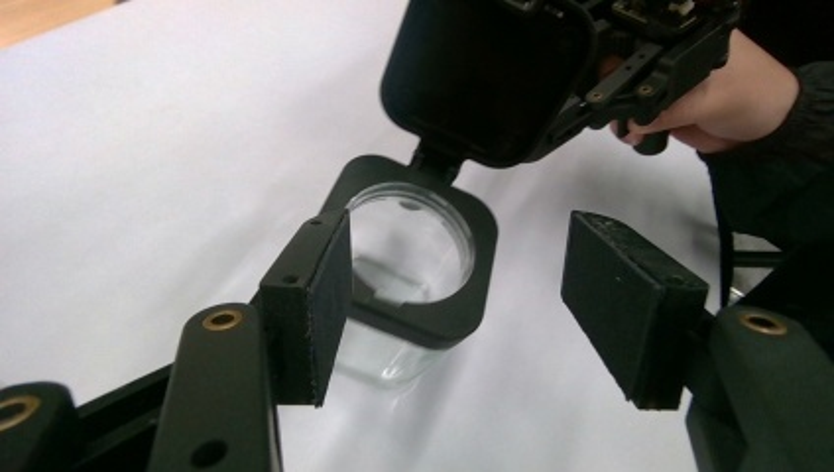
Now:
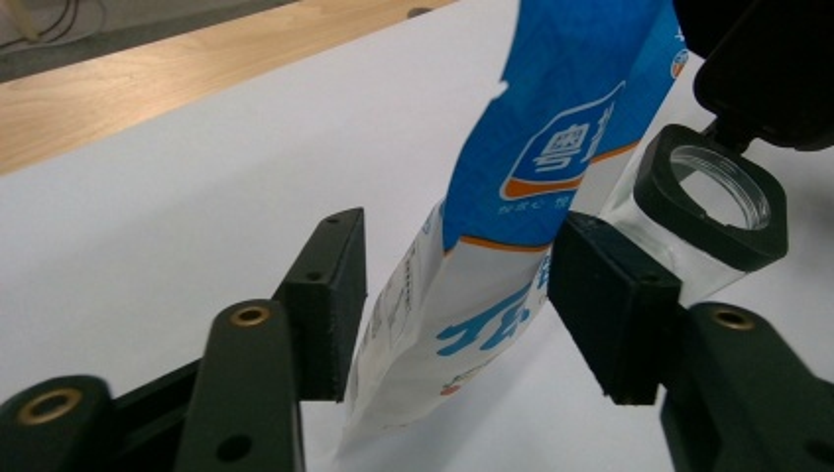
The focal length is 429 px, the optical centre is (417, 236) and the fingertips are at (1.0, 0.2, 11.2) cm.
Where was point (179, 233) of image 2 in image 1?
out of view
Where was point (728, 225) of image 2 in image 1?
[406, 302]
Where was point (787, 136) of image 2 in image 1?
[498, 156]
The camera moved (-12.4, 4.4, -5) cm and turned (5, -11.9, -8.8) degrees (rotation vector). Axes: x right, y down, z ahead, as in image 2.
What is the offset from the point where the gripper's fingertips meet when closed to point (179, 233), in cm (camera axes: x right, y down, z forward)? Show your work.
Same point in image 1: out of view, so can't triangulate
Depth by eye ≈ 22.1 cm
Right of the camera = (x - centre x) × depth / focal length = (179 - 417) × 22.1 / 429 = -12.3 cm
Down from the camera = (y - centre y) × depth / focal length = (233 - 236) × 22.1 / 429 = -0.2 cm
Offset = (right, down, depth) - fingertips = (-12.3, -0.2, 22.1) - (1.0, 0.2, 11.2) = (-13.3, -0.4, 10.9) cm
Between the fingers? no
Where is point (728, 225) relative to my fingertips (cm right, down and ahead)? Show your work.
Same point in image 1: (406, 302)
Lens distortion: small
Without the rotation = (406, 302) rotated by (-5, 11.9, 8.8) degrees = (483, 347)
Disparity in x = 483 - 728 = -245 px
Pixels from centre = 483 - 417 = 66 px
Depth = (focal length × move right - pixels from centre × move ahead) / disparity = (429 × (-12.4) - 66 × (-5)) / (-245) = (-5319.6 - (-330)) / (-245) = -4989.6 / (-245) = 20.4 cm
Right of the camera ≈ 15.0 cm
Down from the camera ≈ -0.5 cm
Offset = (right, down, depth) - fingertips = (15.0, -0.5, 20.4) - (1.0, 0.2, 11.2) = (14.0, -0.7, 9.2) cm
Between the fingers? no
